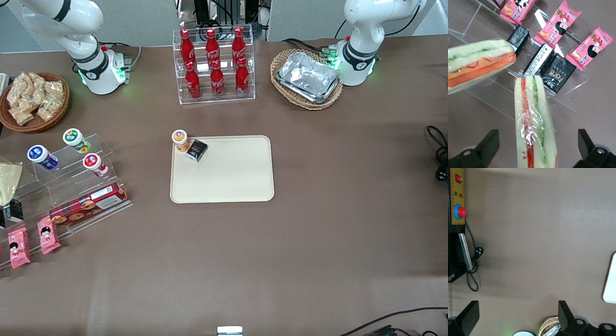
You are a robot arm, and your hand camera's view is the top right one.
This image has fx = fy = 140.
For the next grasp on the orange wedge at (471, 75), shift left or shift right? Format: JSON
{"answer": "left"}
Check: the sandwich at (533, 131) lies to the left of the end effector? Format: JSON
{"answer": true}
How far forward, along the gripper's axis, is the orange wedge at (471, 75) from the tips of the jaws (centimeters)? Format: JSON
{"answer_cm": 3.8}
